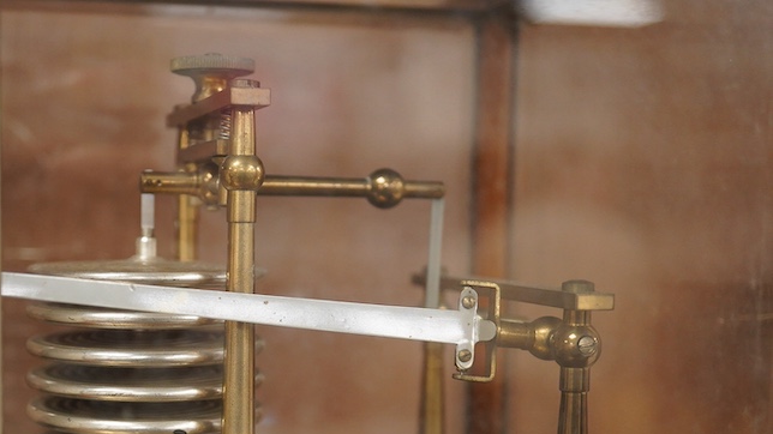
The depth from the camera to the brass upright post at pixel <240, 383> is 31.4 cm.
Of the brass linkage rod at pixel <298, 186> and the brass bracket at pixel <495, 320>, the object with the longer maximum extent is the brass linkage rod.
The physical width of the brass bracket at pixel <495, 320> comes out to 0.8 cm.
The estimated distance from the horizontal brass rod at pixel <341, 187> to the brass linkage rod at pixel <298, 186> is 1.1 cm.
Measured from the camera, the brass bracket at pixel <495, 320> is 32.5 cm away.
